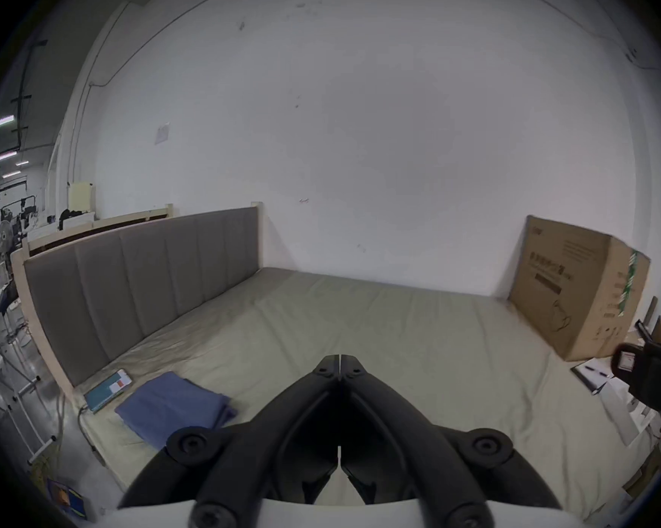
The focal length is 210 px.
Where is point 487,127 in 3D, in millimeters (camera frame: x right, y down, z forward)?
(795, -708, 757)

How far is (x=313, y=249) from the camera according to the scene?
1.192m

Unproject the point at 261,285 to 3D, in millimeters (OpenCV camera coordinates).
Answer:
(-333, 102, 1000)

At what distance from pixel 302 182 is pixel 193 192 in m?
0.850

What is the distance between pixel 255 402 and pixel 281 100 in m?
1.373

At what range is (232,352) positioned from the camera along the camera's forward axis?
538 mm

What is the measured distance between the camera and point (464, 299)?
948mm

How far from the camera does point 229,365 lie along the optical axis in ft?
1.600

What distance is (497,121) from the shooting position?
72.3 centimetres

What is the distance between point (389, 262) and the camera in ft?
3.624

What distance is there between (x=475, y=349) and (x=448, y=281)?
538 millimetres

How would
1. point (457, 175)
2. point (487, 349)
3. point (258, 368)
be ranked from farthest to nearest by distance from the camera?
1. point (457, 175)
2. point (487, 349)
3. point (258, 368)

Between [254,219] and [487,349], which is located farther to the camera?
[254,219]

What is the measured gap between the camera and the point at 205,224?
76.7 centimetres

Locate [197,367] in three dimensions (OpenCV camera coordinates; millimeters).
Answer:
(-354, 271, 455)

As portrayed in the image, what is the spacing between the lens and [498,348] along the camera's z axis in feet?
1.833

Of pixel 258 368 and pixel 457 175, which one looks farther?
pixel 457 175

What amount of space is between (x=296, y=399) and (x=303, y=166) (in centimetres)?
116.1

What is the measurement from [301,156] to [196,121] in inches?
36.00

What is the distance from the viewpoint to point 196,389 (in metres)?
0.370

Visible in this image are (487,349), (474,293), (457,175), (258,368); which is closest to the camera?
(258,368)

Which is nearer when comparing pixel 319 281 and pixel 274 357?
pixel 274 357

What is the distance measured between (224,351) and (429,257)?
1003mm
